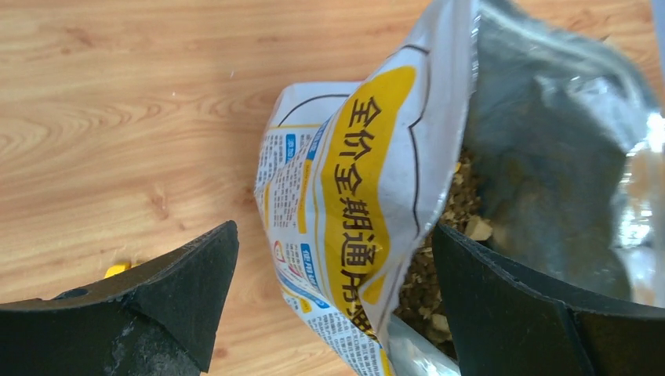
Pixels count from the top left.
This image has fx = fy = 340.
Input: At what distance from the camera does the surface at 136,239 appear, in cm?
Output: The distance from the camera to the surface at 136,239 is 34.2 cm.
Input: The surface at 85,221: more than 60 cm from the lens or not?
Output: Nope
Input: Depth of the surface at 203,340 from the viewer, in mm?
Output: The distance between the lens and the surface at 203,340 is 112 mm.
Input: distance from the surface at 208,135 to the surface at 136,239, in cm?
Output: In the real scene, the surface at 208,135 and the surface at 136,239 are separated by 12.9 cm, point to point.
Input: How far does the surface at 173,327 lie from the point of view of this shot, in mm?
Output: The estimated depth of the surface at 173,327 from the camera is 90 mm.
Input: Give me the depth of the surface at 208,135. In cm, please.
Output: In camera coordinates, the surface at 208,135 has a depth of 36.3 cm.
